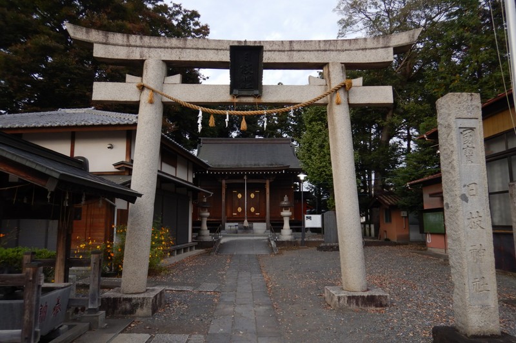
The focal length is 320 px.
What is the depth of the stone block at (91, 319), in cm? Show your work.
Edge pixels: (79, 319), (105, 319)
Real size ≈ 38.1 cm
Apparent size = 105 − 79 = 26 px
Depth = focal length × real size / apparent size = 320 × 38.1 / 26 = 468.9 cm
